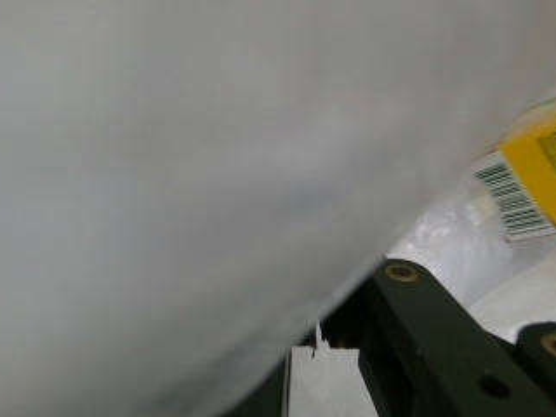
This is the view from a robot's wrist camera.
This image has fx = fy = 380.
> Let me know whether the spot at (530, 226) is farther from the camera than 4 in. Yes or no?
yes
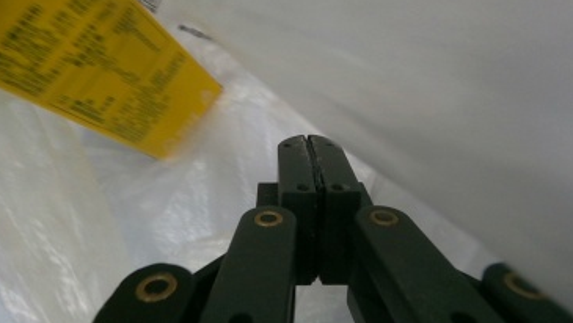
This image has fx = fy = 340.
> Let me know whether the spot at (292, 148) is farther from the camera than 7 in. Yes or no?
no
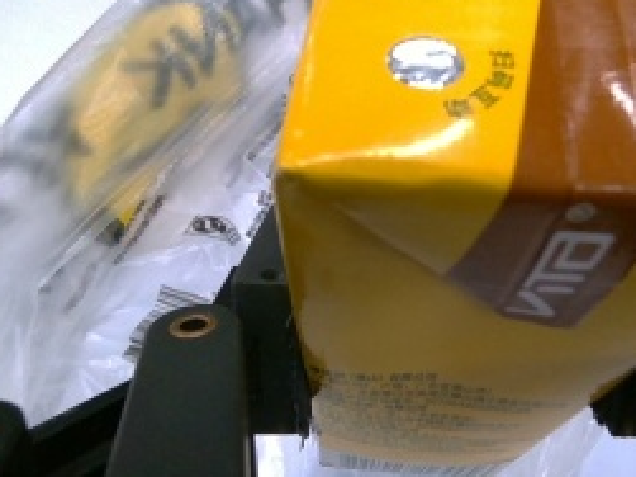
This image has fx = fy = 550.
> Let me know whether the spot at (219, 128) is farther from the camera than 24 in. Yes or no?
no
